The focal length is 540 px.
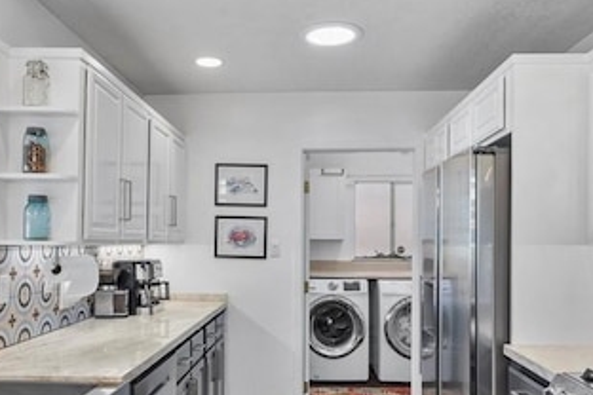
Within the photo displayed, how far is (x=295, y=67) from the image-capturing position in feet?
11.6

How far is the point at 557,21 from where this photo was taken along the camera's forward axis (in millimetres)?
2867

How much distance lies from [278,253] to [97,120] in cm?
200

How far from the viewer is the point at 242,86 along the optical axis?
157 inches

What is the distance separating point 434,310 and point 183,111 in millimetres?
2416

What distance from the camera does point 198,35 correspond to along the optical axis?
2983 millimetres

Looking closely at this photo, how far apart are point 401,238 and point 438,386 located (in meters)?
3.16

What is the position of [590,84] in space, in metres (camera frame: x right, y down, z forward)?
(1.20, -0.46, 2.33)

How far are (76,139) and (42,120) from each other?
0.57 ft

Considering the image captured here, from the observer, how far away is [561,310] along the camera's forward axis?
2328 millimetres

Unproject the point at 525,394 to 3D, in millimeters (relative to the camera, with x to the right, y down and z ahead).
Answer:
(895, 777, 2107)

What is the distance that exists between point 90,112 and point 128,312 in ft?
4.59

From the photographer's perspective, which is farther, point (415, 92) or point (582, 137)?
point (415, 92)

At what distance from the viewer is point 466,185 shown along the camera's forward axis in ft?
8.31

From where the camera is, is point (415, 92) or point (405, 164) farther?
point (405, 164)

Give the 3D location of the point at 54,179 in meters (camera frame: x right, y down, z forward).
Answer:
(-0.99, -0.07, 2.17)

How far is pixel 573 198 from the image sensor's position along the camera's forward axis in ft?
7.71

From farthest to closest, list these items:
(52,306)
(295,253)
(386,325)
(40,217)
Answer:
1. (386,325)
2. (295,253)
3. (52,306)
4. (40,217)

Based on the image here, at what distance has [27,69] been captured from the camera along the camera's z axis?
2.20m

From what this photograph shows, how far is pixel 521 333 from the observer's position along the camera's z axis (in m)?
2.32

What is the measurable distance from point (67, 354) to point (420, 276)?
2128 mm

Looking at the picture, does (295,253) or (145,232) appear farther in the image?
(295,253)

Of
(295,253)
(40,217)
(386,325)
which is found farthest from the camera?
(386,325)
